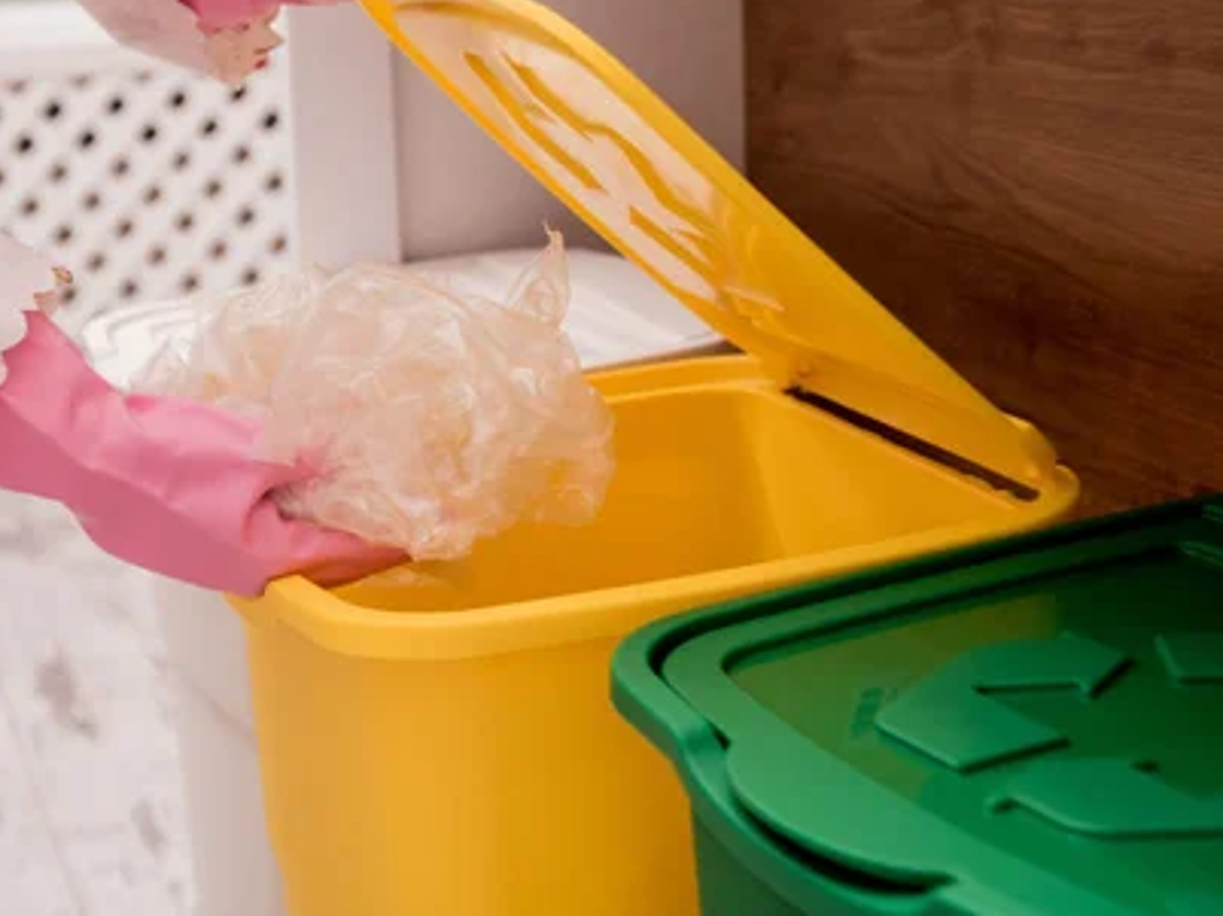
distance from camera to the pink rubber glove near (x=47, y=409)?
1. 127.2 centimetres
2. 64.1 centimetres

1. 127.2 centimetres

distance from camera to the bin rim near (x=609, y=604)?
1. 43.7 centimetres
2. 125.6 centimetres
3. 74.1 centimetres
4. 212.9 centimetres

2. 125.6 centimetres

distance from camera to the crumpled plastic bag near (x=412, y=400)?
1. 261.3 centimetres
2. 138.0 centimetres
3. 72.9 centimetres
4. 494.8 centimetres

2. 138.0 centimetres

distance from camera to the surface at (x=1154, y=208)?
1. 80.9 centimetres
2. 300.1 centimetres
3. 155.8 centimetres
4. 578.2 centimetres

3. 155.8 centimetres

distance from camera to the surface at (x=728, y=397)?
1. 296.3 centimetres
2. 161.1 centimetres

2. 161.1 centimetres

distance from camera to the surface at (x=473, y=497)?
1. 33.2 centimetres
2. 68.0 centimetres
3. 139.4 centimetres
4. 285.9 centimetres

3. 139.4 centimetres

